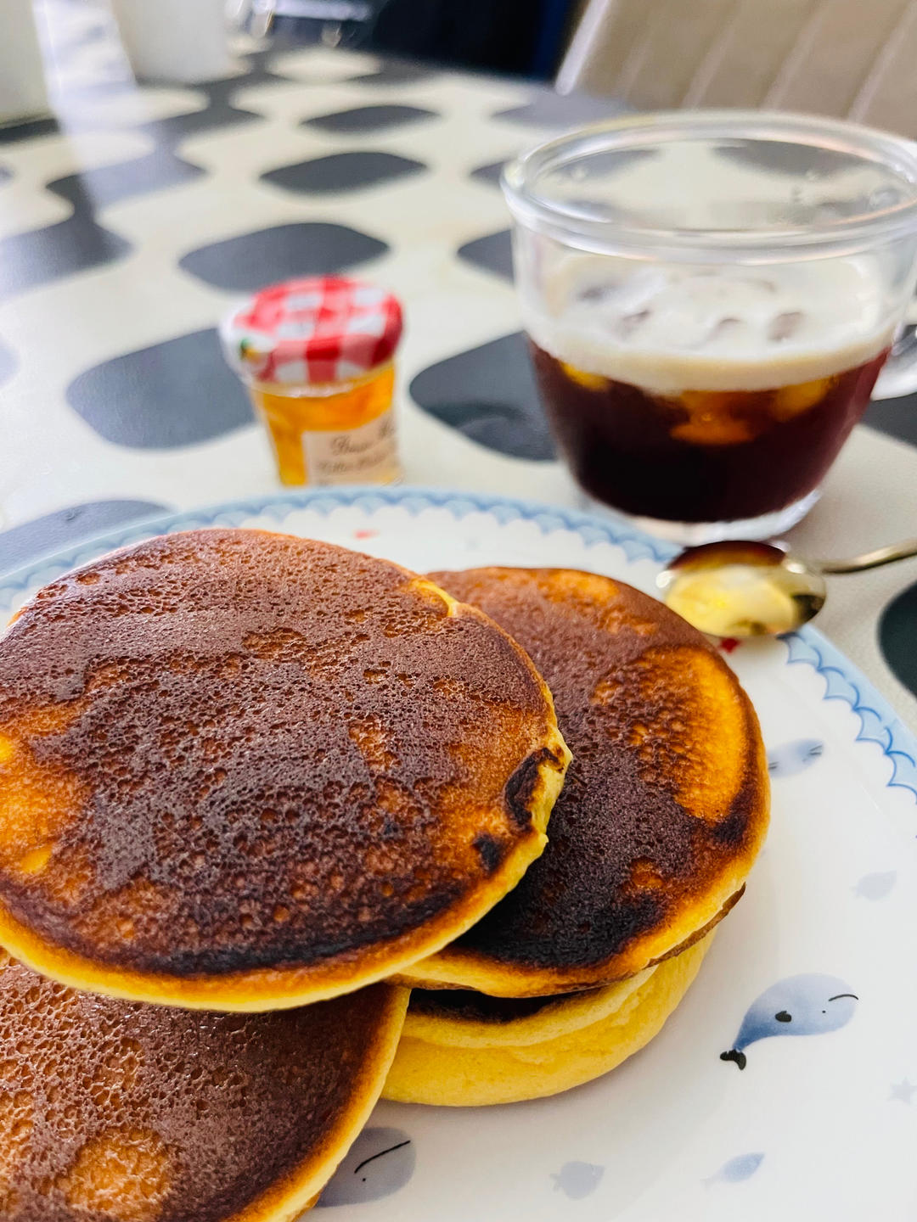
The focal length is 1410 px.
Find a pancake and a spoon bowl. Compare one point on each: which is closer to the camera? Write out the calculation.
Pancake: at (619, 792), depth ~ 25.1 cm
Spoon bowl: at (742, 589), depth ~ 30.4 cm
Compare the depths: 25.1 < 30.4
Answer: pancake
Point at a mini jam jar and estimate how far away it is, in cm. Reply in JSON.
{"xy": [321, 377], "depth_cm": 33.3}
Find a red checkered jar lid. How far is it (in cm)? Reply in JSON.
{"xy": [312, 331], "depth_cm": 33.4}
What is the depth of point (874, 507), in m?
0.348
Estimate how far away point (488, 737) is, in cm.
24.0
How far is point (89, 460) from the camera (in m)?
0.377
